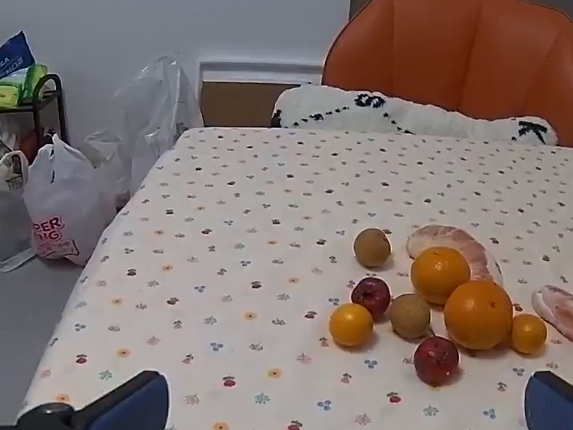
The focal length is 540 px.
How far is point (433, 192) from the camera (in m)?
0.50
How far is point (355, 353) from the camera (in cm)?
30.9
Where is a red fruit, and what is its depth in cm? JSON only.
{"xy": [437, 357], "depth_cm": 28.9}
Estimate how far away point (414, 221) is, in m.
0.45
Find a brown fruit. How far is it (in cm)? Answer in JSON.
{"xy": [409, 311], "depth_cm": 31.7}
